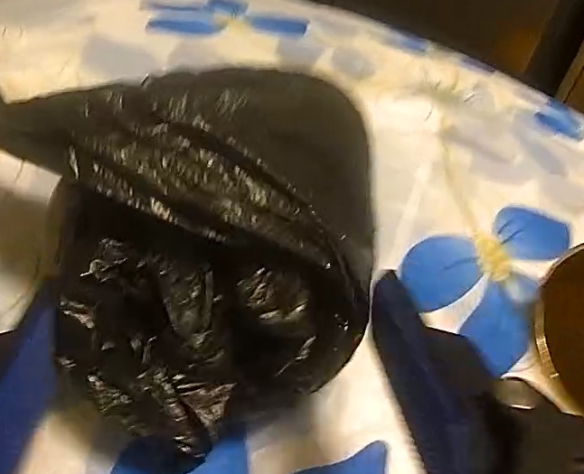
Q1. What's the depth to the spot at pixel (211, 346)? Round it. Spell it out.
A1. eleven centimetres

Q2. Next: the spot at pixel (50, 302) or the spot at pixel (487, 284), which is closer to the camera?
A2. the spot at pixel (50, 302)

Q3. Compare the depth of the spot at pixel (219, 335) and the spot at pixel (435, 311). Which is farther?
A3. the spot at pixel (435, 311)

